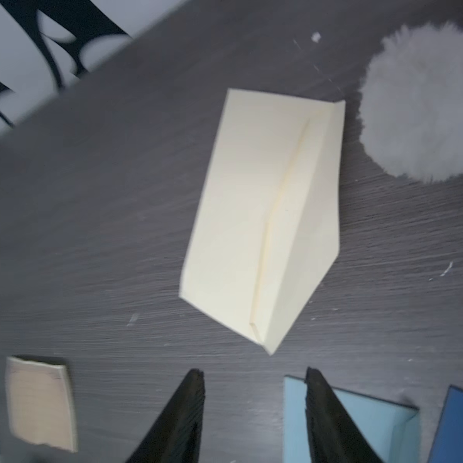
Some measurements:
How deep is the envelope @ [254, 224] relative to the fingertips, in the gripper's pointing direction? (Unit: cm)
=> 17.6 cm
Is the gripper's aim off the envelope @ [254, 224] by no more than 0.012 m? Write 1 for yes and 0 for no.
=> 0
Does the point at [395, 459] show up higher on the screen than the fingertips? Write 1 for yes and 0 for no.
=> 0
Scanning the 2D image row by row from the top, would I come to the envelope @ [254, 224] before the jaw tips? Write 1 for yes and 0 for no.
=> 1
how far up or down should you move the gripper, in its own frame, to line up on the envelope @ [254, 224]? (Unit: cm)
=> down 2.1 cm
